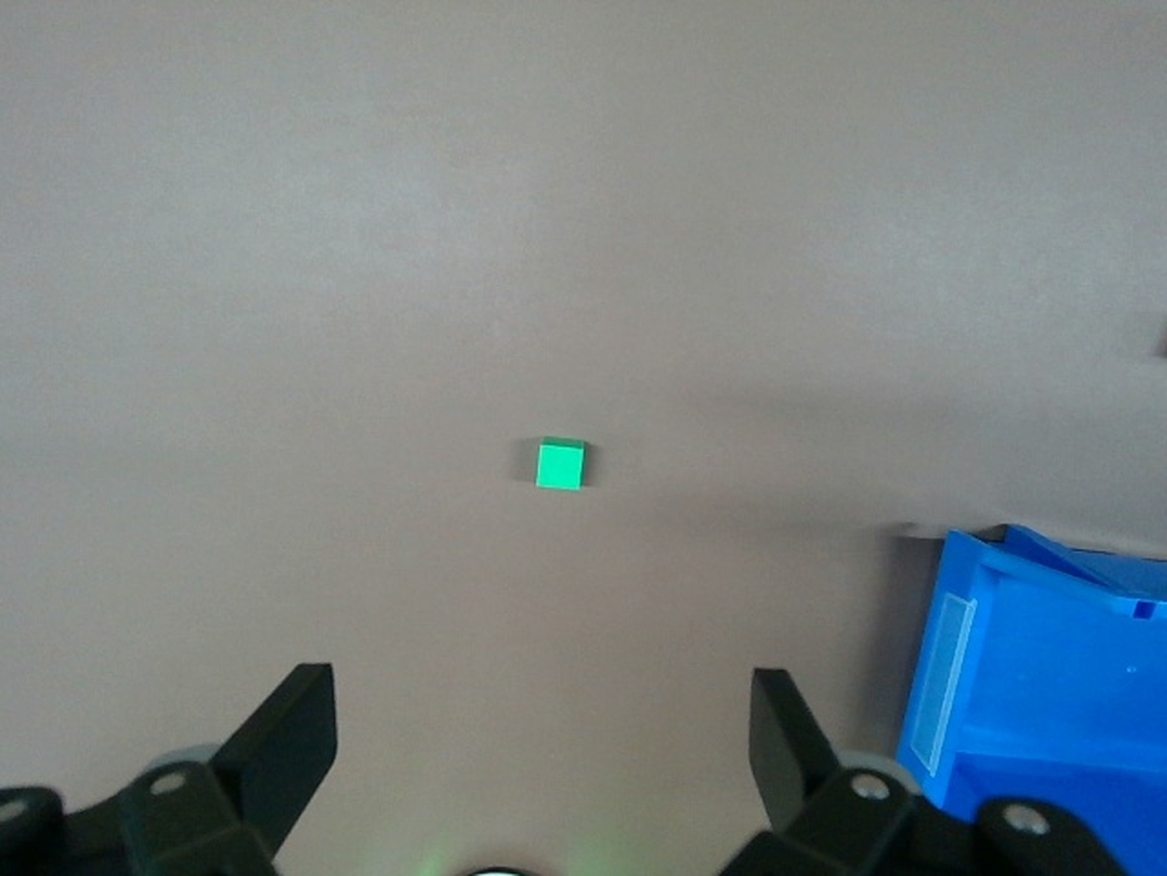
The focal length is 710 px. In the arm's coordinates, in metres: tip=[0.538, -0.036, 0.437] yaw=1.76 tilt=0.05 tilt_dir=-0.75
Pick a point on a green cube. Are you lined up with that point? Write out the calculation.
Green cube: at (560, 464)
Going straight down, the gripper lands at: (599, 458)
Offset right in the picture ≈ -0.031 m
Offset up in the picture ≈ 0.000 m
Picture right, in the arm's axes = (cos(yaw), sin(yaw)) = (cos(1.76), sin(1.76)) = (-0.188, 0.982)
Picture up, in the arm's axes = (-sin(yaw), cos(yaw)) = (-0.982, -0.188)
Move = offset right * picture right + offset up * picture up = -0.031 * (-0.188, 0.982) + 0.000 * (-0.982, -0.188) = (0.006, -0.030) m
Target = tip + move = (0.538, -0.036) + (0.006, -0.030) = (0.544, -0.066) m
Length of the move = sqrt(0.006^2 + (-0.030)^2) = 0.031 m
Lined up (within 0.02 m)? 0.031 >= 0.02, so no
